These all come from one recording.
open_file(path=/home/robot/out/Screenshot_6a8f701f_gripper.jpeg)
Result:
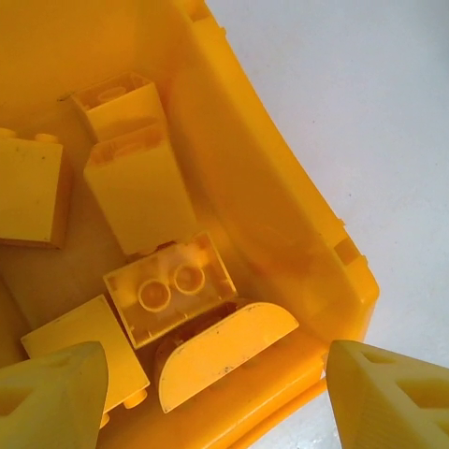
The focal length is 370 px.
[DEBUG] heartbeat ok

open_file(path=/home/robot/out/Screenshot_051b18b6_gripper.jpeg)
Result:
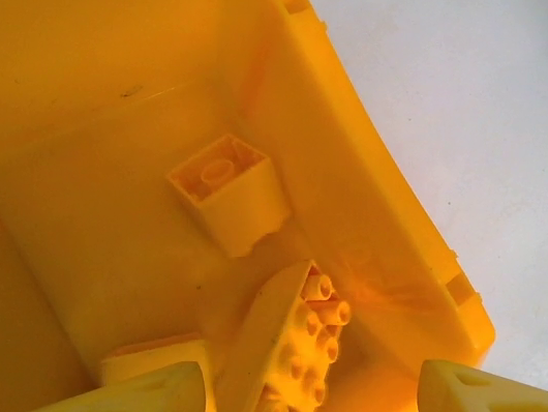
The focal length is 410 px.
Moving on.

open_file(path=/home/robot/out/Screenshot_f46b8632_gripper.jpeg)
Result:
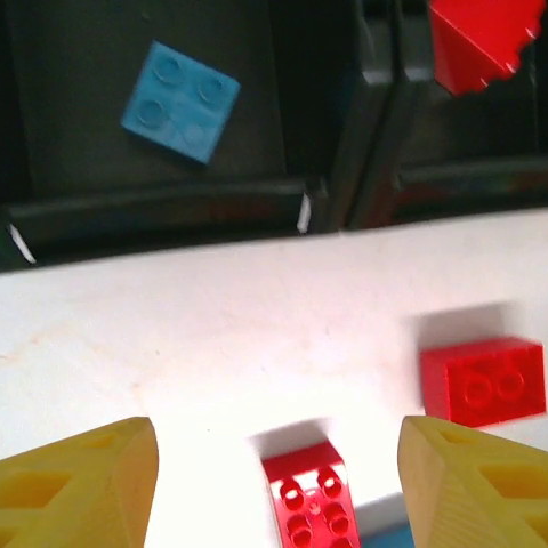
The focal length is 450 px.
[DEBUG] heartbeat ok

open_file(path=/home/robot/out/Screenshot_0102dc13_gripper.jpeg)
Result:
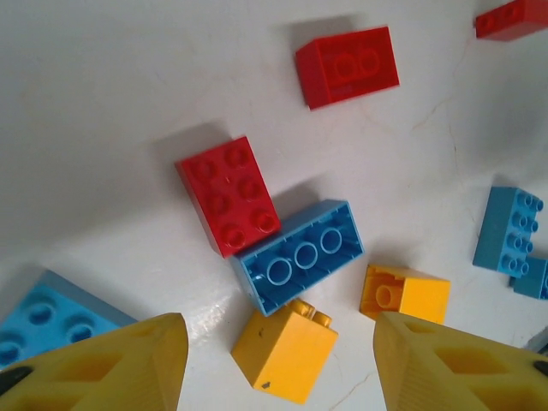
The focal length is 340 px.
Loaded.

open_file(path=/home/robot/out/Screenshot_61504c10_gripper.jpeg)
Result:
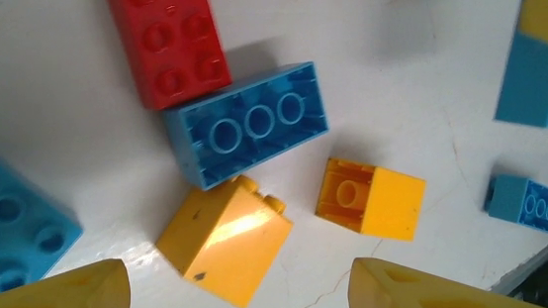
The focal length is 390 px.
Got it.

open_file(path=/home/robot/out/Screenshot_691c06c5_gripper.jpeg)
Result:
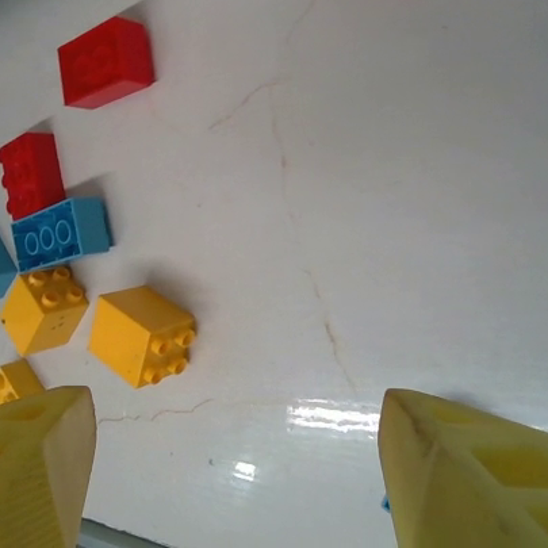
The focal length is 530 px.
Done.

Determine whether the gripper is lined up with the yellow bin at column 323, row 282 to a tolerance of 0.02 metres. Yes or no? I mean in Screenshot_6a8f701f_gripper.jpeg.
No

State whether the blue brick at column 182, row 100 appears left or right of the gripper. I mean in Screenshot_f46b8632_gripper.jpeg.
left

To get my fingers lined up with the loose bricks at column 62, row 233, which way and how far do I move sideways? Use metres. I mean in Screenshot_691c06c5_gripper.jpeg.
left 0.097

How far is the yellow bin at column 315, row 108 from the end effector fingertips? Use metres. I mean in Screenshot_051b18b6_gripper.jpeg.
0.073

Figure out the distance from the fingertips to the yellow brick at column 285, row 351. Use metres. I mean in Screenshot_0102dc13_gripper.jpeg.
0.070

